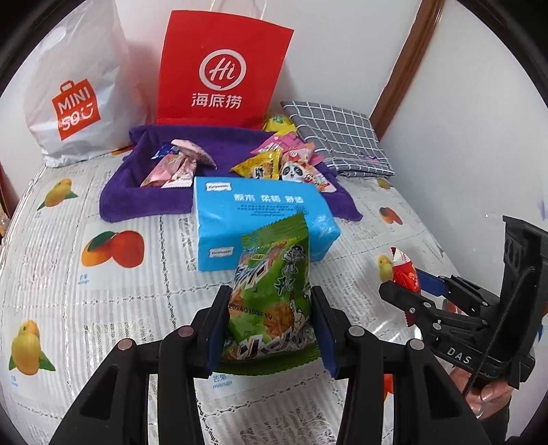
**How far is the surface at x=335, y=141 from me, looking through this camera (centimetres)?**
Close to 47.2 centimetres.

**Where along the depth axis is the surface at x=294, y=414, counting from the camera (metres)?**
Somewhere near 0.137 metres.

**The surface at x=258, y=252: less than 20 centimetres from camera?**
yep

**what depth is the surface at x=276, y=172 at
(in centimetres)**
The surface at x=276, y=172 sits about 28.9 centimetres away.

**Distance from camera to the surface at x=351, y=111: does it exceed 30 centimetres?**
yep

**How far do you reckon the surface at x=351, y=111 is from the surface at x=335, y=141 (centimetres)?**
Roughly 18.4 centimetres.

